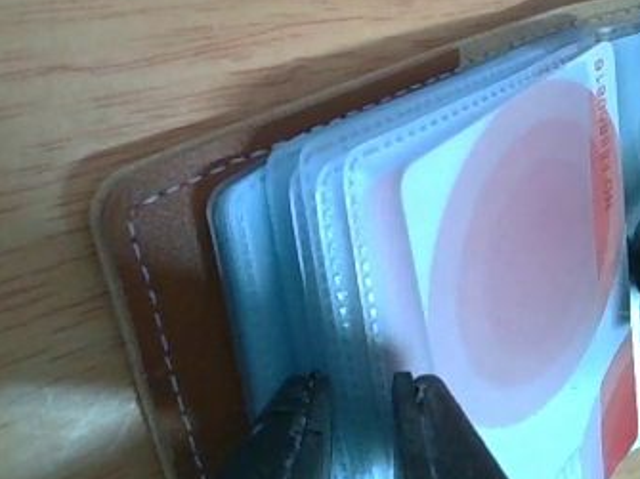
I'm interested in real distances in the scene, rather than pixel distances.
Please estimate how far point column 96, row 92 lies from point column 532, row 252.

Approximately 0.066m.

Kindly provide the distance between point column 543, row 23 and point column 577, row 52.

Approximately 0.013m.

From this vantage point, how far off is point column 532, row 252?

Approximately 0.111m.

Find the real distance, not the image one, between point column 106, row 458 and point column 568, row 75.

Approximately 0.081m.

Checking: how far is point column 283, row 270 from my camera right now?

Approximately 0.089m.

